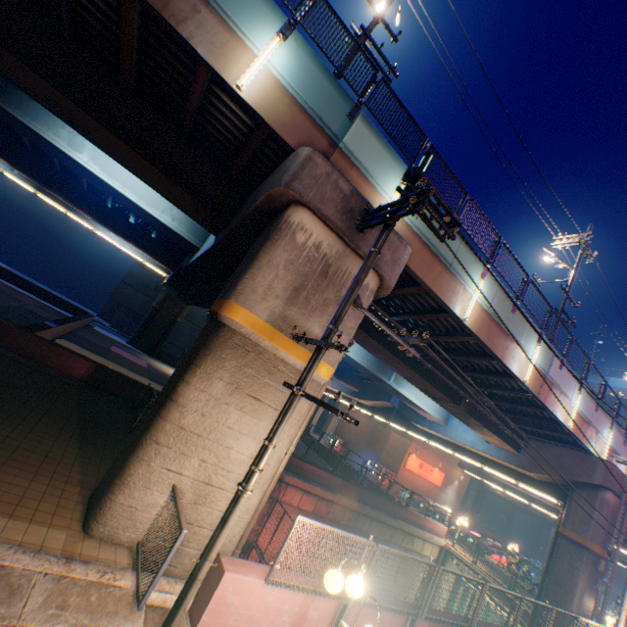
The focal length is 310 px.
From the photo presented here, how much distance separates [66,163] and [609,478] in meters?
31.1

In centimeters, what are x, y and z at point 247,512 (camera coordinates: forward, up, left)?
(700, -445, 148)

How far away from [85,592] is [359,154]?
35.3 feet

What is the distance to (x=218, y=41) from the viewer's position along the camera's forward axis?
23.2ft

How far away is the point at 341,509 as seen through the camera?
19.4m

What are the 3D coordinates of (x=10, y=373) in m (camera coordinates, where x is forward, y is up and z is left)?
(10.16, -1.95, 9.82)

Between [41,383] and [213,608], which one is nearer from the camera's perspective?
[213,608]

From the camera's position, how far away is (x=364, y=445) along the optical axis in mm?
38094

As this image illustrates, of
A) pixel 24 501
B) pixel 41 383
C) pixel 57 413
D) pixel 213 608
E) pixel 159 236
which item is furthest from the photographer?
pixel 159 236

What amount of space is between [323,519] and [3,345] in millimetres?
18023

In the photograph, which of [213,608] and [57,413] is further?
[57,413]

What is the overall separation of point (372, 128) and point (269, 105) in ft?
10.6

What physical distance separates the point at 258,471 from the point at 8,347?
12628 mm

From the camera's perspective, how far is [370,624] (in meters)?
6.85

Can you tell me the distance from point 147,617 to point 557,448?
22.3 m

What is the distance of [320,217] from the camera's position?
24.8ft

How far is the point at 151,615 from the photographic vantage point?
4922 millimetres

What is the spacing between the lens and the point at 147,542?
5707 mm

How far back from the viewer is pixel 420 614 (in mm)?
7406

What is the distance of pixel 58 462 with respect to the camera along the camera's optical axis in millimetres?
7086

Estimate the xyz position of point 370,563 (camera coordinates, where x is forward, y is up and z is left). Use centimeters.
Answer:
(655, -523, -120)

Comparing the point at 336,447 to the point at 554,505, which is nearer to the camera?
the point at 554,505

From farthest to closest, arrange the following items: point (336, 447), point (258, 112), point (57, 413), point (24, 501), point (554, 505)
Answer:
point (336, 447), point (554, 505), point (57, 413), point (258, 112), point (24, 501)
